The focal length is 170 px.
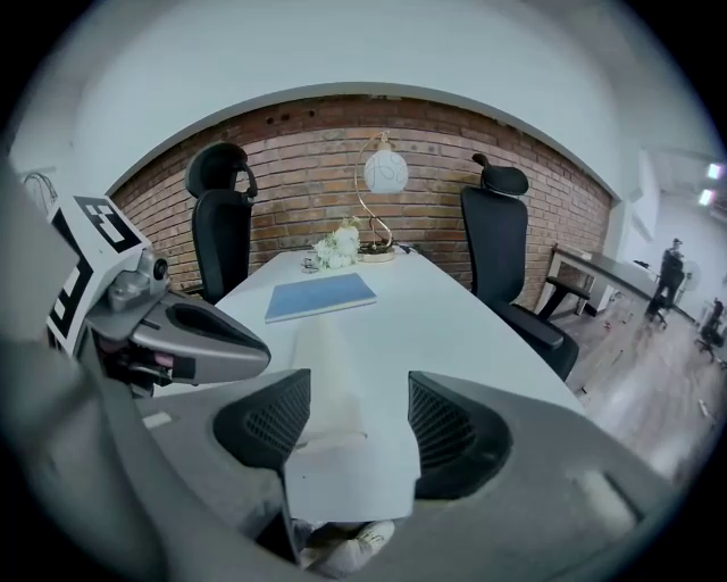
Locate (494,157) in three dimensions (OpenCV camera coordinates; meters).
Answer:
(0.707, -0.685, 0.629)

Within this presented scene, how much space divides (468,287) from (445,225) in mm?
415

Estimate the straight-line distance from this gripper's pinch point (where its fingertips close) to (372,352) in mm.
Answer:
123

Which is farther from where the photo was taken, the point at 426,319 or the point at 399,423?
the point at 426,319

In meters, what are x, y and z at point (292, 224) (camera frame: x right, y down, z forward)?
(-0.319, -0.303, 0.761)

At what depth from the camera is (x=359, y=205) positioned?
0.739 meters

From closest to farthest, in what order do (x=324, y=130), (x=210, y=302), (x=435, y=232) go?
(x=210, y=302) → (x=324, y=130) → (x=435, y=232)

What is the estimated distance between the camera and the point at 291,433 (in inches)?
2.71

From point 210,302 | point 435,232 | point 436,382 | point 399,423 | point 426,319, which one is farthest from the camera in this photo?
point 435,232

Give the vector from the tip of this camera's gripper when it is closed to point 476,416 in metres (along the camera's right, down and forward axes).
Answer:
(0.049, -0.007, -0.061)

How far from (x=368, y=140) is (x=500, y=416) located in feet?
2.947

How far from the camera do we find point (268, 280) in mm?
465

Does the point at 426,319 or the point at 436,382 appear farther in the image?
the point at 426,319

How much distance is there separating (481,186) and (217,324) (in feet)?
3.252

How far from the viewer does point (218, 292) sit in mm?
369

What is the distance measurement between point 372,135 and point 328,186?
30.2 centimetres

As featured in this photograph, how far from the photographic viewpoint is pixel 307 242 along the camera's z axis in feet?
2.631

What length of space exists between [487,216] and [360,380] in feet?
2.541

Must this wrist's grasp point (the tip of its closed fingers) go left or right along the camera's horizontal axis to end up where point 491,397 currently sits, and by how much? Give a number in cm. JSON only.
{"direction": "right", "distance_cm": 6.0}

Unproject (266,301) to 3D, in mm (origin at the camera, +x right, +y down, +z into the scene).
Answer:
(-207, 30, 355)

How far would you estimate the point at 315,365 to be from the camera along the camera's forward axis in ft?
0.660

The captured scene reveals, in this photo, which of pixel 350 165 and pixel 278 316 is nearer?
pixel 278 316

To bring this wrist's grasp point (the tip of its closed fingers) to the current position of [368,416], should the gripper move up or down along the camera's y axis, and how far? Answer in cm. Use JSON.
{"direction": "down", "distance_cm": 7.1}

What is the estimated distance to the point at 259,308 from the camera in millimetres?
328

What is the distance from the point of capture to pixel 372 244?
60.4 centimetres

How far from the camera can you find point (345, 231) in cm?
49.8

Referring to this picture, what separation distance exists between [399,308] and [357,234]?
0.301 m
